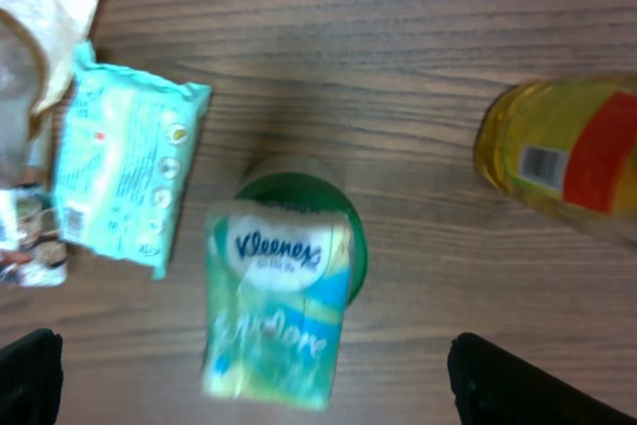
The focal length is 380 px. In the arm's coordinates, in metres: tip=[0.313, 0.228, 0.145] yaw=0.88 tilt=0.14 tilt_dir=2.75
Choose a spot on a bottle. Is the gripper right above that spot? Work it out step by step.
Bottle: at (562, 137)
Where the gripper would land: (271, 277)
Offset right in the image ≈ 0.121 m
Offset up in the image ≈ 0.045 m
Image right, in the arm's axes = (cos(yaw), sin(yaw)) = (cos(0.88), sin(0.88)) = (0.637, 0.771)
Image up, in the arm's axes = (-sin(yaw), cos(yaw)) = (-0.771, 0.637)
Move = offset right × image right + offset up × image up = 0.121 × (0.637, 0.771) + 0.045 × (-0.771, 0.637) = (0.042, 0.122) m
Target = tip + move = (0.313, 0.228) + (0.042, 0.122) = (0.355, 0.350) m
Length of the move = √(0.042² + 0.122²) = 0.129 m
Lined up (within 0.02 m)? 0.129 ≥ 0.02, so no
